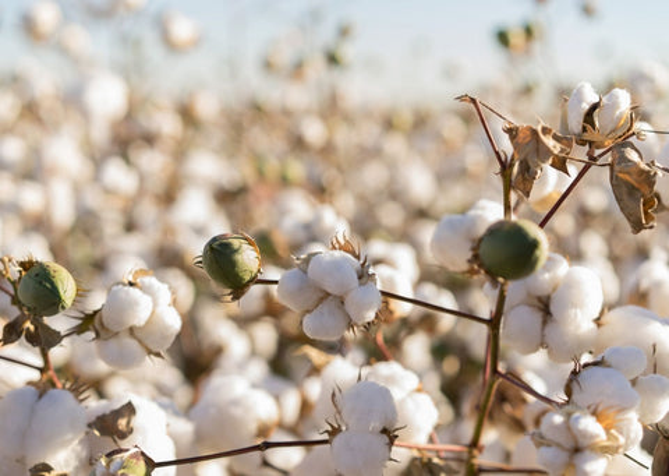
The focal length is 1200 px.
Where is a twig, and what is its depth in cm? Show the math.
Pixel: (241, 451)
Edges: (154, 466), (329, 440)
Size in the image = √((329 - 154)² + (466 - 440)²) = 177 px
Physical size ≈ 10.5 cm
Distance = focal length × physical size / size in the image = 1200 × 10.5 / 177 = 71.2 cm
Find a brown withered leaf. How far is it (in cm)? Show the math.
Pixel: (633, 186)
Edges: (622, 143), (644, 229)
Size in the image = √((644 - 622)² + (229 - 143)²) = 89 px
Physical size ≈ 5.2 cm
Distance = focal length × physical size / size in the image = 1200 × 5.2 / 89 = 70.1 cm
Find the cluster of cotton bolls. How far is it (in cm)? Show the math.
Pixel: (554, 310)
Edges: (514, 349), (593, 271)
Size in the image = √((593 - 514)² + (349 - 271)²) = 111 px
Physical size ≈ 6.7 cm
Distance = focal length × physical size / size in the image = 1200 × 6.7 / 111 = 72.4 cm
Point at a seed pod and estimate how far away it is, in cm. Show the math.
Pixel: (512, 249)
Edges: (478, 257), (547, 240)
Size in the image = √((547 - 478)² + (257 - 240)²) = 71 px
Physical size ≈ 3.7 cm
Distance = focal length × physical size / size in the image = 1200 × 3.7 / 71 = 62.5 cm
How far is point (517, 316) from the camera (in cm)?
72.5
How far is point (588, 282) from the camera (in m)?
0.72
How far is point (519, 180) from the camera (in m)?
0.68
